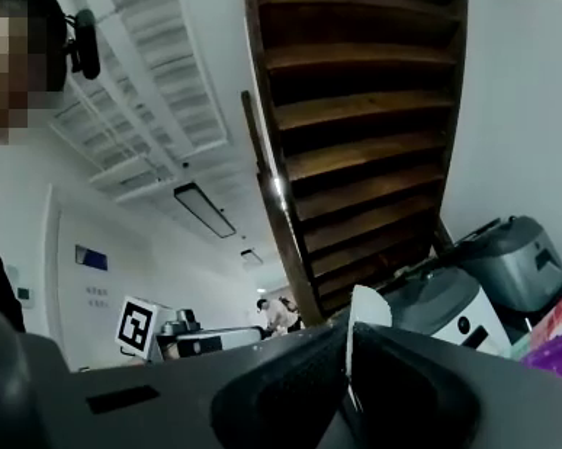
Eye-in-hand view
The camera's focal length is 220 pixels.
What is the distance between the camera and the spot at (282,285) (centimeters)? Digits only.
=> 480
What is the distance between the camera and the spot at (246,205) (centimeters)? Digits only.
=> 303
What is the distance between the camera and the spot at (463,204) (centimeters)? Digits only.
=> 128
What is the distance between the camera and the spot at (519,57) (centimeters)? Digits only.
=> 51
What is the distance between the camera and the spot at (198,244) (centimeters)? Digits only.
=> 327
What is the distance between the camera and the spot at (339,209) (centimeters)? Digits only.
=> 136
